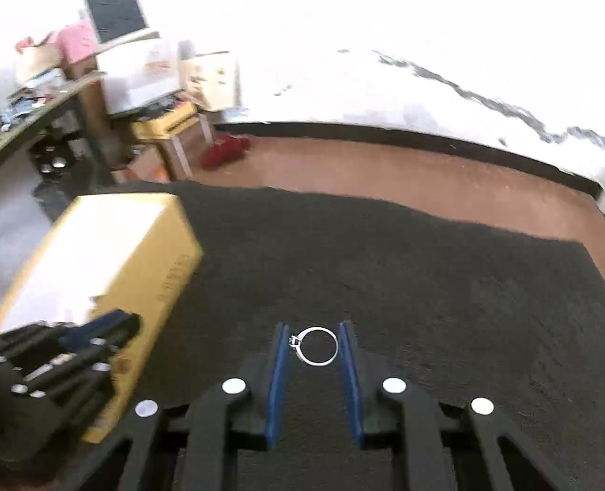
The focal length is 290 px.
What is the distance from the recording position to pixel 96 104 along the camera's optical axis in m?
1.033

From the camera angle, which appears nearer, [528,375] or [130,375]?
[528,375]

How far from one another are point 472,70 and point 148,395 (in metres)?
1.596

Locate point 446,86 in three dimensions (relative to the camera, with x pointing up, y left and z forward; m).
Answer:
(0.793, -0.691, 1.126)

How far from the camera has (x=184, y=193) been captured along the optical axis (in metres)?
0.531

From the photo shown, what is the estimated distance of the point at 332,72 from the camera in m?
1.285

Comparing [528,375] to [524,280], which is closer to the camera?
[528,375]

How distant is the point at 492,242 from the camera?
1.165 feet

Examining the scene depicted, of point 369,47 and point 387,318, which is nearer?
point 387,318

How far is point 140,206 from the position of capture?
36.0cm

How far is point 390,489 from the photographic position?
0.571ft

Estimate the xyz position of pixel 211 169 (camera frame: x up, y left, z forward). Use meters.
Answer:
(0.425, 0.503, 1.502)

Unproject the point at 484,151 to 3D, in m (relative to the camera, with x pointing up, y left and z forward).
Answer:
(0.517, -0.959, 1.258)

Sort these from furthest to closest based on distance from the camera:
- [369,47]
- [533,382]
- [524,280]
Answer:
1. [369,47]
2. [524,280]
3. [533,382]

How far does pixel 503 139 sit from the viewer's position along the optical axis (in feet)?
3.843

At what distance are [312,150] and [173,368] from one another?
1400 millimetres

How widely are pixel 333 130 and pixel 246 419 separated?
1618mm

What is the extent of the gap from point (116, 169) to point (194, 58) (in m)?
0.747

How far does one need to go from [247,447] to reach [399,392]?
1.80 inches

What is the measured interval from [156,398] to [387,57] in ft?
4.938

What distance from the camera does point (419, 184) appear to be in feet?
3.960

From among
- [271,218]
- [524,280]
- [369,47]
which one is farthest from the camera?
[369,47]

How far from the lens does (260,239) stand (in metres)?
0.409
